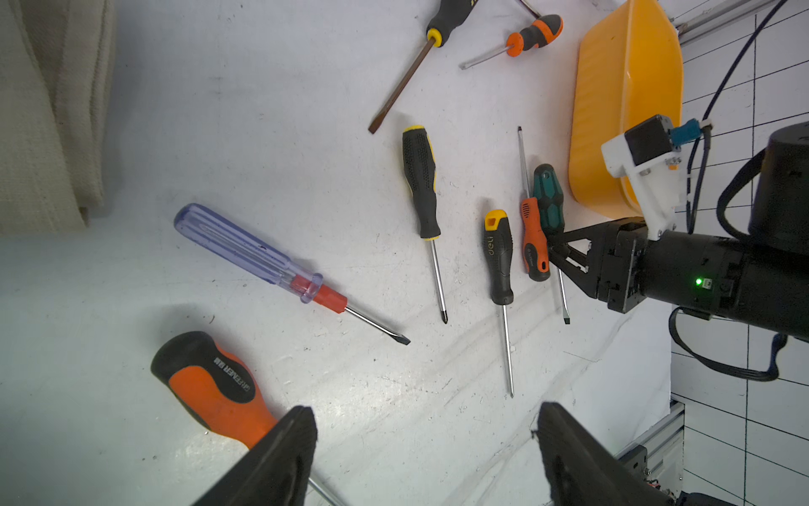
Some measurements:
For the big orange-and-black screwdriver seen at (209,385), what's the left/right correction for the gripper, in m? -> 0.105m left
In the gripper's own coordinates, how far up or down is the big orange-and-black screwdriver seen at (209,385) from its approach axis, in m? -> 0.033m down
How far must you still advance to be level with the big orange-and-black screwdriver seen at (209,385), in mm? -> 38mm
